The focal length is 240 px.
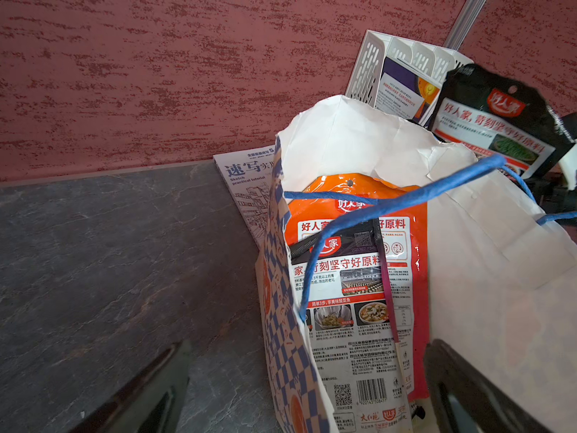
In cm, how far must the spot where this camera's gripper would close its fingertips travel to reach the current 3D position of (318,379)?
4.7

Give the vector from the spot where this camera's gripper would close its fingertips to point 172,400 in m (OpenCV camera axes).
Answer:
(-0.048, 0.010, -0.007)

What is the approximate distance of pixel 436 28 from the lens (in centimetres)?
62.2

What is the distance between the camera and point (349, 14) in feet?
1.655

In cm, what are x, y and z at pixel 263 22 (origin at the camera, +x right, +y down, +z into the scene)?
(-4.4, -33.5, 45.1)

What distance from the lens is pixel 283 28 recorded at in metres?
0.471

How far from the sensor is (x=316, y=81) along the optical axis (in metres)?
0.580

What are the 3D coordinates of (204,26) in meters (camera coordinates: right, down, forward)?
(-0.140, -0.300, 0.421)

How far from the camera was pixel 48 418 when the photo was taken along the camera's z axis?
269mm

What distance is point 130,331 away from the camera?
1.083 ft

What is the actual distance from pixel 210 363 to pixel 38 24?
1.566 ft

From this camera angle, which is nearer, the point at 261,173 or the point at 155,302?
the point at 155,302

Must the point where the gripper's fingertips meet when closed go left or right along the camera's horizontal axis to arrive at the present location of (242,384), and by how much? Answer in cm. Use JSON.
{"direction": "left", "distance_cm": 6.4}

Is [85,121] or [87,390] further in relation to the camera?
[85,121]

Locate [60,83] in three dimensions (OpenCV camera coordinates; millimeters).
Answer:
(-348, -191, 401)

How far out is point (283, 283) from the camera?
0.166 metres

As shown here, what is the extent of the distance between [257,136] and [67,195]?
38.1 centimetres

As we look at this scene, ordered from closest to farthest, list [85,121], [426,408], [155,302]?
1. [426,408]
2. [155,302]
3. [85,121]

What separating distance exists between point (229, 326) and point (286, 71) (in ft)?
1.594

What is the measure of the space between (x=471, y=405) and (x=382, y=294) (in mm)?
237

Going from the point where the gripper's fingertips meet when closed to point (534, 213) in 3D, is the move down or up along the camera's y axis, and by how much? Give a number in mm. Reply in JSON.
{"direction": "up", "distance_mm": 53}

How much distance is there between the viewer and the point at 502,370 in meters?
0.209

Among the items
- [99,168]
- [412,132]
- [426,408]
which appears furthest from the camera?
[99,168]

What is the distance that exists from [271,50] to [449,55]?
1.596ft

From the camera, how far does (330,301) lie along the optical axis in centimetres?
29.8

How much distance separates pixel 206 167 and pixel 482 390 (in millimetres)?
564

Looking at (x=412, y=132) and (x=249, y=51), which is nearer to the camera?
(x=412, y=132)
